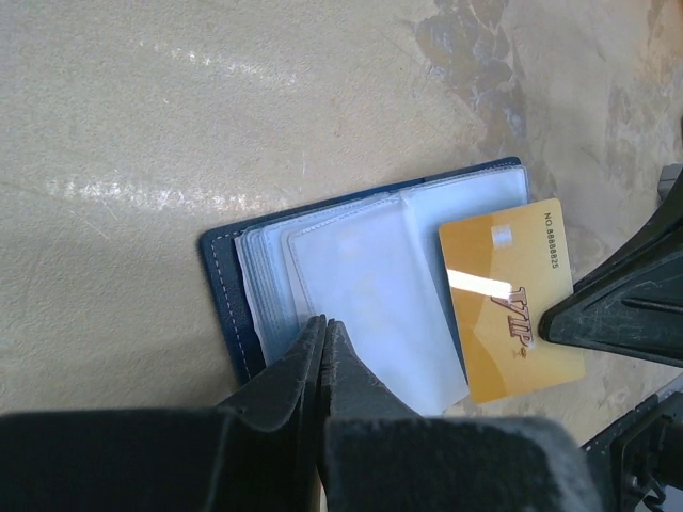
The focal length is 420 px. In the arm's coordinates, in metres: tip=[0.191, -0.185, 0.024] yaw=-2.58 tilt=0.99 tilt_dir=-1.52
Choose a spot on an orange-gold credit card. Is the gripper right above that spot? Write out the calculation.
Orange-gold credit card: pixel (506, 258)
Where the gripper would land: (301, 321)
Gap right in the image ≈ 0.080 m
Gap up in the image ≈ 0.024 m
Image right, in the arm's axes = (cos(yaw), sin(yaw)) = (cos(-2.58), sin(-2.58)) = (-0.846, -0.533)
Image up, in the arm's axes = (-sin(yaw), cos(yaw)) = (0.533, -0.846)
Move = gap right × image right + gap up × image up = 0.080 × (-0.846, -0.533) + 0.024 × (0.533, -0.846) = (-0.055, -0.063) m
Goal = tip + move = (0.191, -0.185) + (-0.055, -0.063) = (0.136, -0.248) m
Length of the move = √((-0.055)² + (-0.063)²) = 0.084 m
Lined up (within 0.02 m)? 0.084 ≥ 0.02, so no
